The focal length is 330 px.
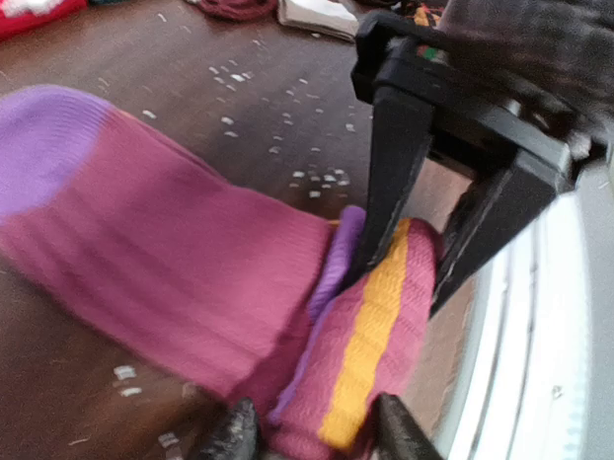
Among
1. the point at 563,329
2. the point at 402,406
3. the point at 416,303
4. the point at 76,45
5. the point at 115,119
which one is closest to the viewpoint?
the point at 402,406

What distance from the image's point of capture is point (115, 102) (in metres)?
0.150

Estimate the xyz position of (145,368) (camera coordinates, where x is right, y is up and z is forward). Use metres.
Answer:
(-0.057, -0.049, 0.101)

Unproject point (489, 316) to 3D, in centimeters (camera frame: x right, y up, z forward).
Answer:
(10.7, -5.0, 17.0)

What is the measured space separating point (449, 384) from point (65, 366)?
0.545 feet

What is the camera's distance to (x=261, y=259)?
126mm

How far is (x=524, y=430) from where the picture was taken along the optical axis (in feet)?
0.448

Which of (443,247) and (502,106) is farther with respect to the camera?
(443,247)

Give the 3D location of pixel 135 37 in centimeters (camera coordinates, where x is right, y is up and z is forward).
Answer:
(-11.6, 13.2, 18.0)

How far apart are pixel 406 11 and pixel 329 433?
1.507ft

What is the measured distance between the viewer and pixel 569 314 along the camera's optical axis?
0.195 meters

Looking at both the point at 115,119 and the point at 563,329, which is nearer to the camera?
the point at 115,119

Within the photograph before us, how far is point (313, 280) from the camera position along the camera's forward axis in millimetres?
127

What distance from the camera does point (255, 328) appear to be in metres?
0.115

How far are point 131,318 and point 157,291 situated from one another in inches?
0.54

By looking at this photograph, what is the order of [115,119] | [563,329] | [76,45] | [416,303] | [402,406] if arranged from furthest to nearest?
1. [563,329]
2. [76,45]
3. [115,119]
4. [416,303]
5. [402,406]

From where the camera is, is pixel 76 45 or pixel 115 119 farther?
pixel 76 45

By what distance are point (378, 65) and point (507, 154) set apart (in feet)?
0.185

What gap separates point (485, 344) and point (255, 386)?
130mm

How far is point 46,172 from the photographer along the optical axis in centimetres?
10.8

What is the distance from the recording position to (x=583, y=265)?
0.781 feet

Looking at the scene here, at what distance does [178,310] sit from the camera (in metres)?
0.109

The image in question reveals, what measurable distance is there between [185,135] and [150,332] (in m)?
0.097
